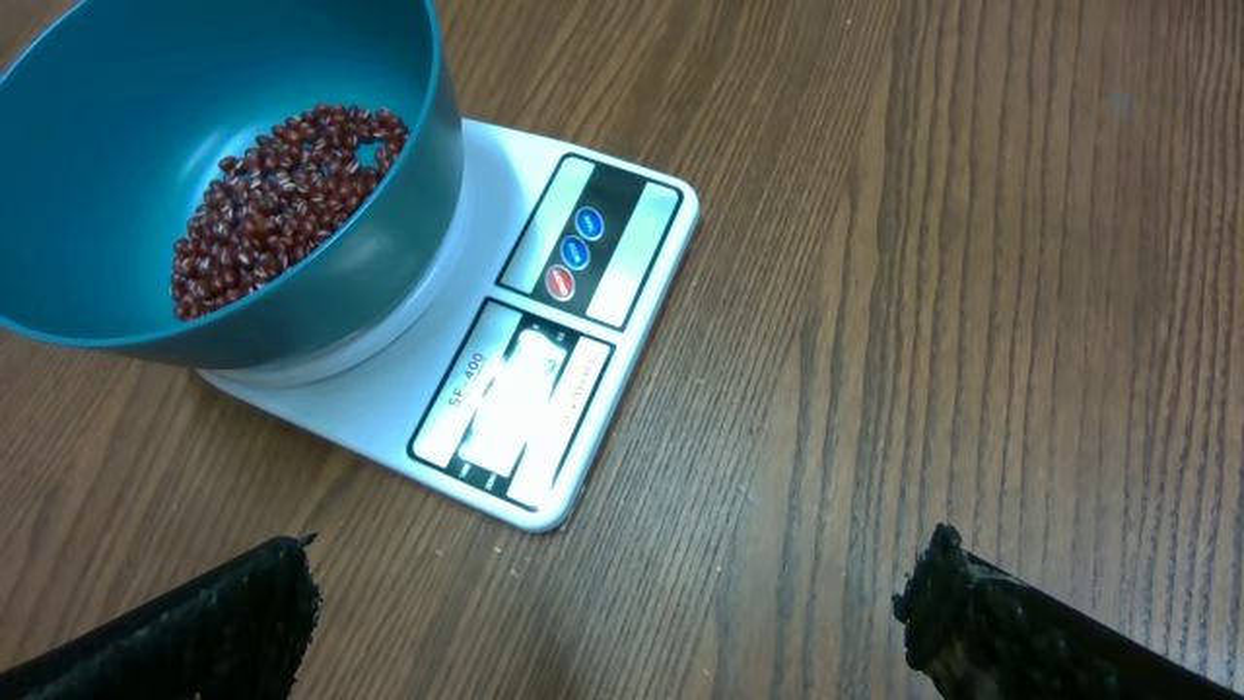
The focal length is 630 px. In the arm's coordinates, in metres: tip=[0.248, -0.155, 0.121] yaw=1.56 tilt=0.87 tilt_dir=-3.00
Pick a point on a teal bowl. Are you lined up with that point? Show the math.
Teal bowl: at (148, 86)
Going straight down, the gripper lands at: (690, 601)
Gap right in the image ≈ -0.202 m
Gap up in the image ≈ 0.187 m
Image right, in the arm's axes = (cos(yaw), sin(yaw)) = (cos(1.56), sin(1.56)) = (0.011, 1.000)
Image up, in the arm's axes = (-sin(yaw), cos(yaw)) = (-1.000, 0.011)
Move = gap right × image right + gap up × image up = -0.202 × (0.011, 1.000) + 0.187 × (-1.000, 0.011) = (-0.189, -0.200) m
New position = tip + move = (0.248, -0.155) + (-0.189, -0.200) = (0.059, -0.355) m
Length of the move = √((-0.189)² + (-0.200)²) = 0.275 m
Lined up (within 0.02 m)? 0.275 ≥ 0.02, so no
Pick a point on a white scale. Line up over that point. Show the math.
White scale: at (469, 391)
Going straight down, the gripper lands at: (690, 601)
Gap right in the image ≈ -0.078 m
Gap up in the image ≈ 0.072 m
Image right, in the arm's axes = (cos(yaw), sin(yaw)) = (cos(1.56), sin(1.56)) = (0.011, 1.000)
Image up, in the arm's axes = (-sin(yaw), cos(yaw)) = (-1.000, 0.011)
Move = gap right × image right + gap up × image up = -0.078 × (0.011, 1.000) + 0.072 × (-1.000, 0.011) = (-0.073, -0.077) m
New position = tip + move = (0.248, -0.155) + (-0.073, -0.077) = (0.175, -0.232) m
Length of the move = √((-0.073)² + (-0.077)²) = 0.106 m
Already lined up (within 0.02 m)? 0.106 ≥ 0.02, so no
